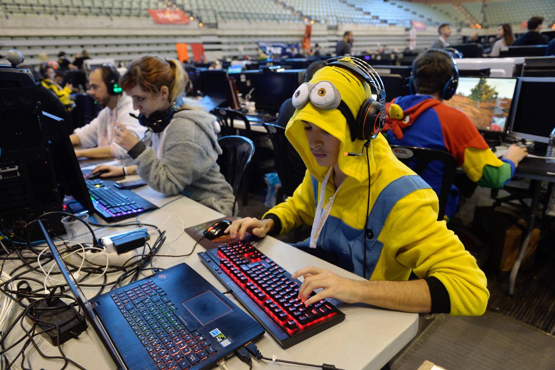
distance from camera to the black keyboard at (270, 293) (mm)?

1037 mm

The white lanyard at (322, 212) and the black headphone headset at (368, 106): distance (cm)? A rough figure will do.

36 cm

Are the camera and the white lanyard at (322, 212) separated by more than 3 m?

no

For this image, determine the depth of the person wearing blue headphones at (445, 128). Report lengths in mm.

1928 mm

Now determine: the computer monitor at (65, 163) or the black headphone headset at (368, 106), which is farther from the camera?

the computer monitor

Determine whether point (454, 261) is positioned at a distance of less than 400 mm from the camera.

no

